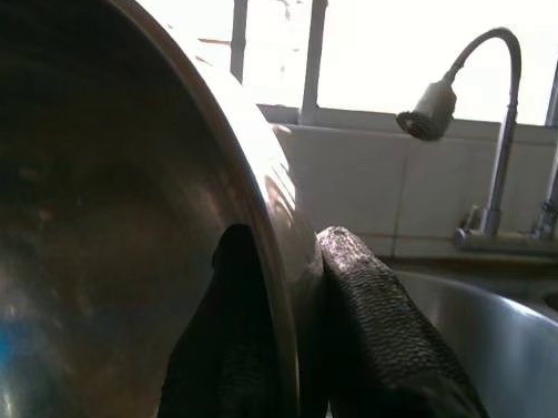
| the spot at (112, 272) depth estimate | 12.7 cm |
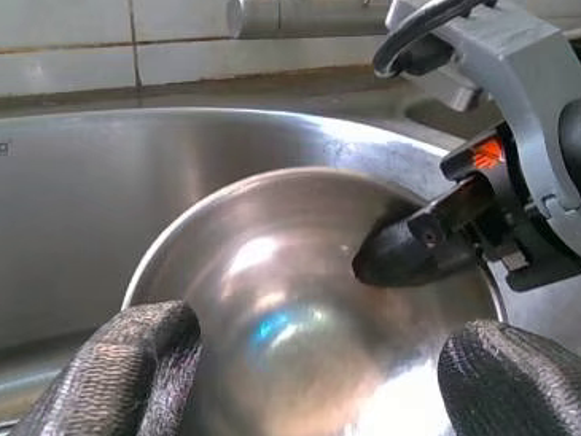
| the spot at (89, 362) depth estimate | 7.3 cm |
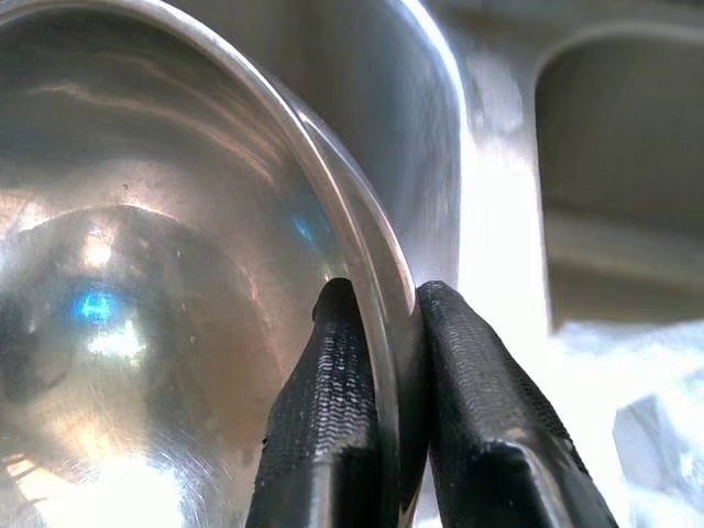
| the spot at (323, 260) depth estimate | 10.4 cm |
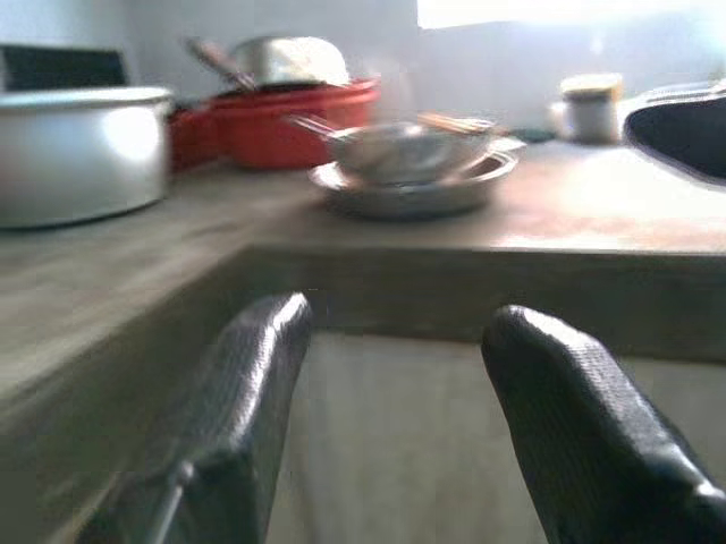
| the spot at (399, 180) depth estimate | 37.0 cm |
